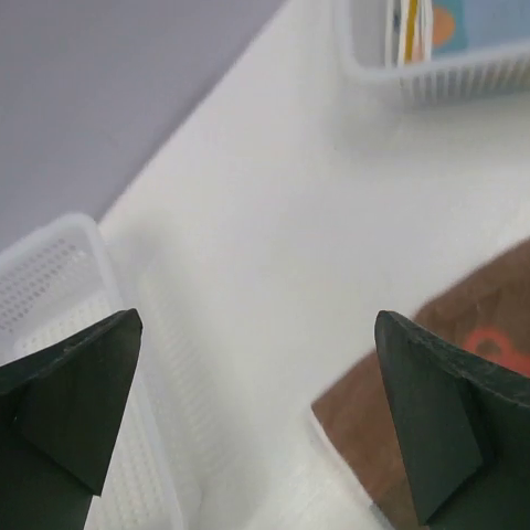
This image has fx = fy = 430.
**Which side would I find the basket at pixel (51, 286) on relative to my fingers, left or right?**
left

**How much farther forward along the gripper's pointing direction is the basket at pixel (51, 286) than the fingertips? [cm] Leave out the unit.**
22.6

